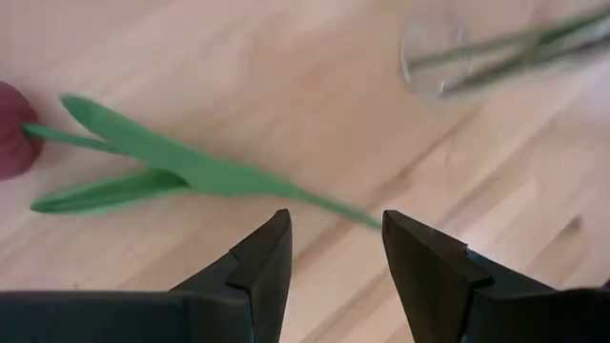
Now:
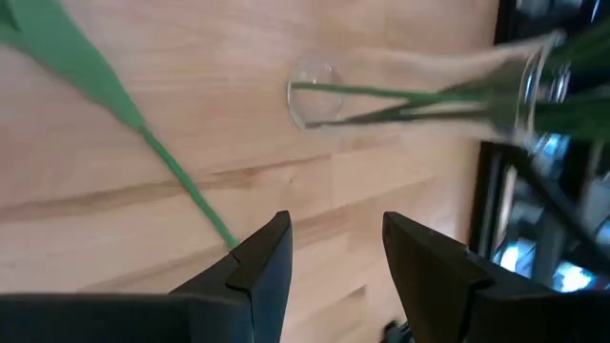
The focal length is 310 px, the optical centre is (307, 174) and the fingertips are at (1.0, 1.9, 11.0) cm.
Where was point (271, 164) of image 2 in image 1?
[420, 155]
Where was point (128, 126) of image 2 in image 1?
[292, 198]
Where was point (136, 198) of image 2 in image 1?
[322, 246]
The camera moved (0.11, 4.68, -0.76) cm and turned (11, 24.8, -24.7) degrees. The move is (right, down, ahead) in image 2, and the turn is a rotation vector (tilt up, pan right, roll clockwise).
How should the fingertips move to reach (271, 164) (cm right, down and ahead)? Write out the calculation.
In image 1: (420, 155)
Lens distortion: small
Corrected for the turn = (420, 155) rotated by (-11, -24.8, 24.7) degrees = (270, 232)
Disparity in y = 232 - 164 = 68 px
Pixels from centre = 232 - 174 = 58 px
Depth = (focal length × move down - pixels from centre × move ahead) / disparity = (310 × 4.68 - 58 × (-0.76)) / 68 = (1450.8 - (-44.08)) / 68 = 1494.88 / 68 = 22.0 cm
Right of the camera = (x - centre x) × depth / focal length = (271 - 307) × 22.0 / 310 = -2.6 cm
Down from the camera = (y - centre y) × depth / focal length = (164 - 174) × 22.0 / 310 = -0.7 cm
From the fingertips = (right, down, depth) - fingertips = (-2.6, -0.7, 22.0) - (1.0, 1.9, 11.0) = (-3.6, -2.6, 11.0) cm
Between the fingers? no
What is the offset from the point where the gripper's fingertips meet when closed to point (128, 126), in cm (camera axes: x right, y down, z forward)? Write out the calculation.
In image 1: (292, 198)
Lens distortion: small
Corrected for the turn = (292, 198) rotated by (-11, -24.8, 24.7) degrees = (121, 224)
Disparity in y = 224 - 126 = 98 px
Pixels from centre = 224 - 174 = 50 px
Depth = (focal length × move down - pixels from centre × move ahead) / disparity = (310 × 4.68 - 50 × (-0.76)) / 98 = (1450.8 - (-38)) / 98 = 1488.8 / 98 = 15.2 cm
Right of the camera = (x - centre x) × depth / focal length = (128 - 307) × 15.2 / 310 = -8.8 cm
Down from the camera = (y - centre y) × depth / focal length = (126 - 174) × 15.2 / 310 = -2.4 cm
From the fingertips = (right, down, depth) - fingertips = (-8.8, -2.4, 15.2) - (1.0, 1.9, 11.0) = (-9.8, -4.3, 4.2) cm
Between the fingers? no
